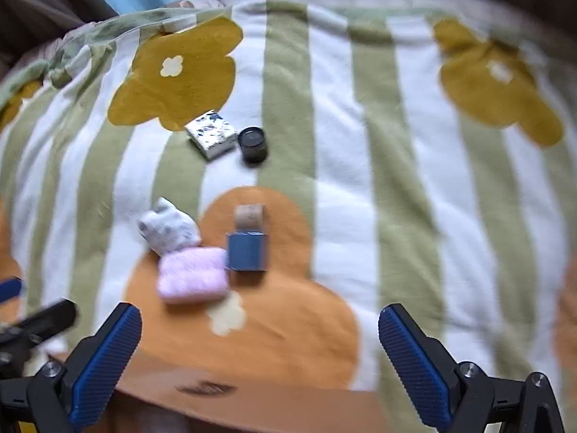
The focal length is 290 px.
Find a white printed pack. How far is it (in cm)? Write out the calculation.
Pixel: (210, 134)
Opposite edges: (196, 145), (229, 123)
Apparent span = √((229 - 196)² + (145 - 123)²) = 40 px
Physical span ≈ 5.1 cm
Depth = focal length × physical span / apparent span = 290 × 5.1 / 40 = 37.0 cm
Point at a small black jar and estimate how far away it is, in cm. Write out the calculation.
Pixel: (253, 143)
Opposite edges: (249, 127), (256, 165)
Apparent span = √((256 - 249)² + (165 - 127)²) = 39 px
Physical span ≈ 4.8 cm
Depth = focal length × physical span / apparent span = 290 × 4.8 / 39 = 35.7 cm
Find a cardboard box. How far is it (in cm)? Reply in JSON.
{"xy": [257, 396], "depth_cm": 22.0}
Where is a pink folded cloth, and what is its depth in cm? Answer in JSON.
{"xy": [192, 275], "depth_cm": 29.3}
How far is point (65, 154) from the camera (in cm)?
41.3
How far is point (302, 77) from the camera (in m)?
0.381
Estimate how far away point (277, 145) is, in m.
0.357
